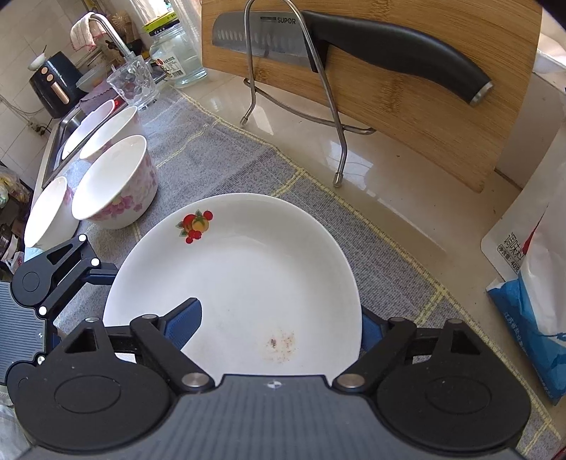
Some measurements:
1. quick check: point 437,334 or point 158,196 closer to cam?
Point 437,334.
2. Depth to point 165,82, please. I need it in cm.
About 44.9 cm.
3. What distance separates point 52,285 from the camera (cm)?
About 15.1 cm.
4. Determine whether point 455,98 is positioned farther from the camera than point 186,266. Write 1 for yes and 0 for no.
0
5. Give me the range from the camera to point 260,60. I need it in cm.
About 20.3 cm.
